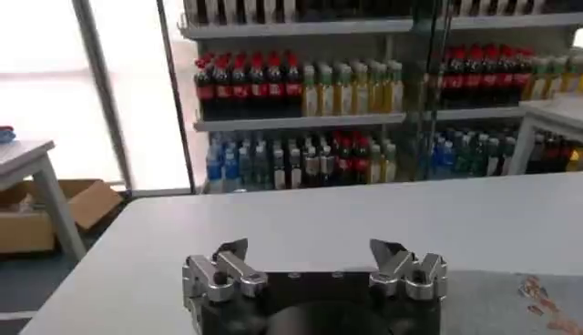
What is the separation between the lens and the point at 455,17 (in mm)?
1153

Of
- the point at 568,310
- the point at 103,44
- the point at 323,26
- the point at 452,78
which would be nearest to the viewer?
the point at 568,310

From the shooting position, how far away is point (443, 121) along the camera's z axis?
4.913ft

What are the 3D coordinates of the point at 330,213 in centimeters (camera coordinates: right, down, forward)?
(5.9, 6.6, 47.2)

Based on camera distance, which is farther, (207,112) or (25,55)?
(25,55)

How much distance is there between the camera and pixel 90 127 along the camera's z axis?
1870mm

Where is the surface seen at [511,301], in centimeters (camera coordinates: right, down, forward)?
(22.6, 13.5, 30.7)

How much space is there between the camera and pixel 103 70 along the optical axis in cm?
170.5

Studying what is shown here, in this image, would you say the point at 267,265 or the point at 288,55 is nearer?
the point at 267,265

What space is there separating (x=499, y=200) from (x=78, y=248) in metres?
1.21

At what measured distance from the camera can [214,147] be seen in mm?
1420

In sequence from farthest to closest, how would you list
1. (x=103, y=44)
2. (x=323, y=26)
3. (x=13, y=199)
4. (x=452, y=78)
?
(x=13, y=199)
(x=103, y=44)
(x=452, y=78)
(x=323, y=26)

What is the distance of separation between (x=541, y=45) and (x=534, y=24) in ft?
1.64

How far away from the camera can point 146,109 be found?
5.993 feet

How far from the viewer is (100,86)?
1.73 m

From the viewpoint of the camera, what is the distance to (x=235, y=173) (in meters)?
1.33

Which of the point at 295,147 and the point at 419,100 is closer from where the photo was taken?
the point at 419,100

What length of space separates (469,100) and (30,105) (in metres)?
2.41

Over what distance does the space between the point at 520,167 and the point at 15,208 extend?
8.698 feet

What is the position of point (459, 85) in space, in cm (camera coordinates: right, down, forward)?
(70.5, -36.4, 126.0)

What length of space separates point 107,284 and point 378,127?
137.2cm

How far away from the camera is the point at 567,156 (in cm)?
139.5

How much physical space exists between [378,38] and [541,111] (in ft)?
2.54
